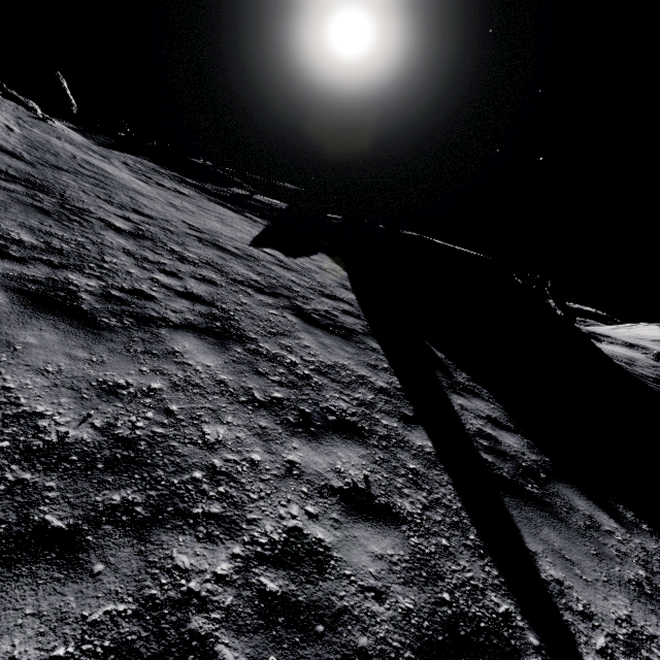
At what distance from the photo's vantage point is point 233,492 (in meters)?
2.57

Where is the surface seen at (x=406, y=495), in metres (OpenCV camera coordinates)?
(0.78, 1.69, 3.37)

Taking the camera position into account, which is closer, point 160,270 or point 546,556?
point 546,556

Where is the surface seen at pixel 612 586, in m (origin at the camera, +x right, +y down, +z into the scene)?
(2.94, 2.67, 3.44)

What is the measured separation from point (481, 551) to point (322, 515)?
163 cm

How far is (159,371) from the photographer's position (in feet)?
11.4

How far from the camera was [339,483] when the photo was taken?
313 centimetres

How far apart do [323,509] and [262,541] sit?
62cm

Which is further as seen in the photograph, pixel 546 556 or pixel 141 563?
pixel 546 556

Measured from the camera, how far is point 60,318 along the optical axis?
359cm

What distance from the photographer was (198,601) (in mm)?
1869

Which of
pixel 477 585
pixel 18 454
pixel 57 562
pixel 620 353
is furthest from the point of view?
pixel 620 353

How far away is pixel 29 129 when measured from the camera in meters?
12.4

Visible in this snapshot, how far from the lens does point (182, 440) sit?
2.81 meters

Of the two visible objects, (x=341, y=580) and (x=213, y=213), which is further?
(x=213, y=213)

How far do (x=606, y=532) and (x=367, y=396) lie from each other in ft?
11.6

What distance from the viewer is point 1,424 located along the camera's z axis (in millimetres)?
2301

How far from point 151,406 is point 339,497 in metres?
1.89

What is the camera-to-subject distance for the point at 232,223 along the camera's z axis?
13469 mm

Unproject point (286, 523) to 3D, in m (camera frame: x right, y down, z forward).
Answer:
(-0.34, 1.48, 2.53)

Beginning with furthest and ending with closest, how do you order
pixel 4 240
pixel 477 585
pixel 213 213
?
pixel 213 213, pixel 4 240, pixel 477 585

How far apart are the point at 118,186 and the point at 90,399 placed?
10866 millimetres

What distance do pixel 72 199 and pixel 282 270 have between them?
202 inches
